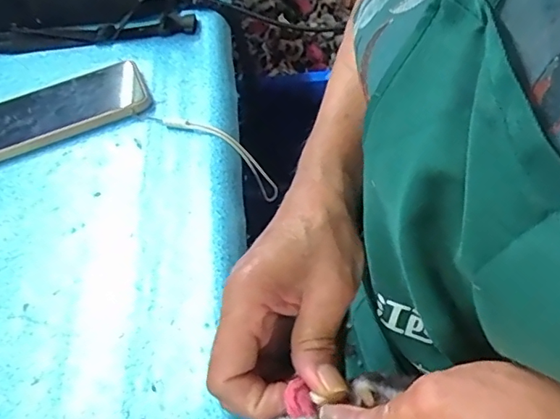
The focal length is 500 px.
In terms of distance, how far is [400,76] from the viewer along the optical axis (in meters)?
0.211

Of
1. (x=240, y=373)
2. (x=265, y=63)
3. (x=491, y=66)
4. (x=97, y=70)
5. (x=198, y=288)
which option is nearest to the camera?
(x=491, y=66)

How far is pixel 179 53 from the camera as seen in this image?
54.3 centimetres

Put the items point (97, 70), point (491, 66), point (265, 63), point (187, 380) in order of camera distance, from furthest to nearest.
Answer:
point (265, 63) → point (97, 70) → point (187, 380) → point (491, 66)

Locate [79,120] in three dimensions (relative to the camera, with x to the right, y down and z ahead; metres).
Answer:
(-0.184, -0.083, 0.474)

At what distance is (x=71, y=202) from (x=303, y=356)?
0.261m

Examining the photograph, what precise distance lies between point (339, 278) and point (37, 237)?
0.271 m

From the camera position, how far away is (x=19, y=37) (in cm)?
55.7

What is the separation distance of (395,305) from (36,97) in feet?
1.352

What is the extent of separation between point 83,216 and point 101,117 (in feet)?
0.363

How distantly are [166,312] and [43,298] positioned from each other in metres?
0.095

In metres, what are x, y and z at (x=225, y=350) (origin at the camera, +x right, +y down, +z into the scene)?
(-0.025, 0.066, 0.240)

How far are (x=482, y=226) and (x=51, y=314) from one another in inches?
12.34

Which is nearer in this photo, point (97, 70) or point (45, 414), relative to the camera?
point (45, 414)

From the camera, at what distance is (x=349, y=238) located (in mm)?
265

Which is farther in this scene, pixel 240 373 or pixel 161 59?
pixel 161 59

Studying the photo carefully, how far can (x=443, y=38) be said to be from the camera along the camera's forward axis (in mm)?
190

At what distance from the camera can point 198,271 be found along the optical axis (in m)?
0.375

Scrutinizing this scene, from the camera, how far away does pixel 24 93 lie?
509 mm

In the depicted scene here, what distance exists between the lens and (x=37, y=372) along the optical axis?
13.55 inches

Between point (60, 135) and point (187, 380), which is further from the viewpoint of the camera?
point (60, 135)

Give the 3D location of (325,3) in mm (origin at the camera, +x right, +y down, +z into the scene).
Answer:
(93, -419, 999)

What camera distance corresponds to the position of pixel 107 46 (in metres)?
0.563
